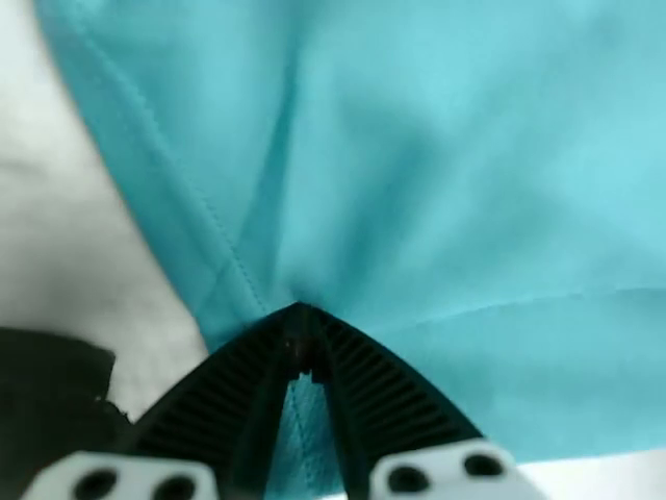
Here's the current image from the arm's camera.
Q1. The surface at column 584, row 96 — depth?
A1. 0.12 m

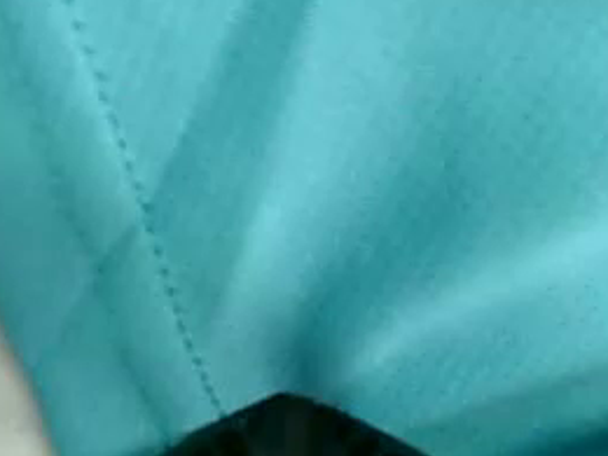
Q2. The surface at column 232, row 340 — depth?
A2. 0.11 m

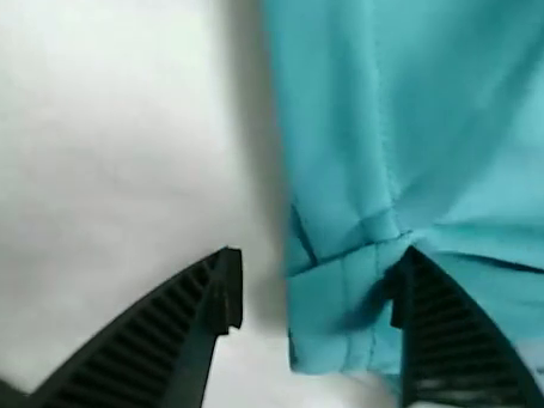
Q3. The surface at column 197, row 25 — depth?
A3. 0.12 m

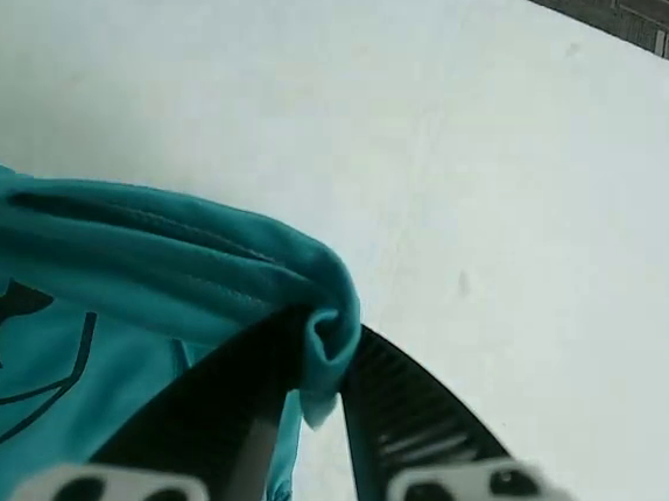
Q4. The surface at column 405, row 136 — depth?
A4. 0.30 m

